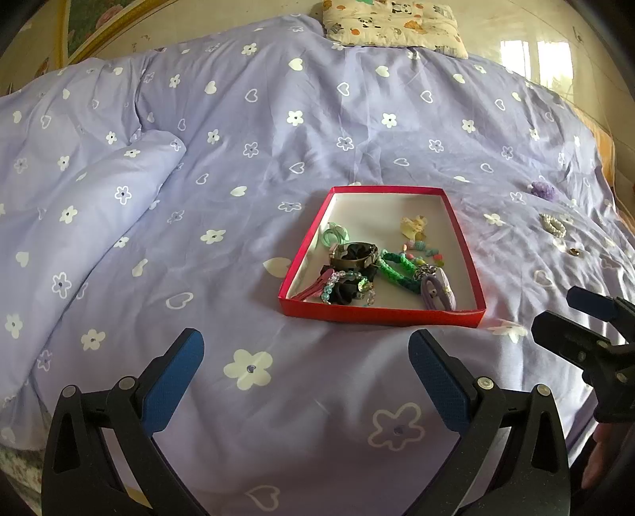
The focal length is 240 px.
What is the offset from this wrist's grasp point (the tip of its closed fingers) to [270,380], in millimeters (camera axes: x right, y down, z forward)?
(-30, 66, 58)

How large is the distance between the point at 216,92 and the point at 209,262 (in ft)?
1.67

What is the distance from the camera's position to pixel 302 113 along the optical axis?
0.54 metres

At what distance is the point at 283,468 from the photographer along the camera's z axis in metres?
0.13

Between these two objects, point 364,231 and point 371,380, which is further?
point 364,231

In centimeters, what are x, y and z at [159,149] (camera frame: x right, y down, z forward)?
(-39.9, -30.5, 53.0)

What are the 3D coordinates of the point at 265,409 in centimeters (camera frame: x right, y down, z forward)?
(-3.2, 11.6, 16.4)

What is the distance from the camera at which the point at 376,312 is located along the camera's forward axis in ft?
0.71

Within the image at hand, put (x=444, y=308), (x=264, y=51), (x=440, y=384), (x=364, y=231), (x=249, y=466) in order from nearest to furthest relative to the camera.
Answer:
(x=440, y=384), (x=249, y=466), (x=444, y=308), (x=364, y=231), (x=264, y=51)

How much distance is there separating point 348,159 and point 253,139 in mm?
248

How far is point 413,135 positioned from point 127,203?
28.15 inches

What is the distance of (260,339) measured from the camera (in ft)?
0.75

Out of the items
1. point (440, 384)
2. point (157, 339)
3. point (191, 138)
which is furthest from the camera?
point (191, 138)

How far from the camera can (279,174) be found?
0.53 m

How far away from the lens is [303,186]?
1.614ft

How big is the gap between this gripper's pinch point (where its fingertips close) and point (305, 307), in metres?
0.11

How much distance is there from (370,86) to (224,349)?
65.6cm

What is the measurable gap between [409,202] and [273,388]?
0.37 meters

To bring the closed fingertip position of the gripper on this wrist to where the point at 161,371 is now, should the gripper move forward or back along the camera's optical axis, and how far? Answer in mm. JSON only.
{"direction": "back", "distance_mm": 61}

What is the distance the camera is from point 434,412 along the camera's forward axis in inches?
5.25

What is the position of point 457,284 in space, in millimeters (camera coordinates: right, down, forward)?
(175, 27, 245)

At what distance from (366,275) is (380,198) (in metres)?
0.22

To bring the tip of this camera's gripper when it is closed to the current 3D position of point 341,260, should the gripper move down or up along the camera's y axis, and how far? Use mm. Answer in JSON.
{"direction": "up", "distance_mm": 35}

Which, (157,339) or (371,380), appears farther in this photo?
(157,339)

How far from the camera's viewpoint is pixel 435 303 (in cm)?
22.2

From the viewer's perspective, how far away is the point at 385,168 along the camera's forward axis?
0.50 meters

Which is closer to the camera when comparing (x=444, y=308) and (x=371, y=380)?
(x=371, y=380)
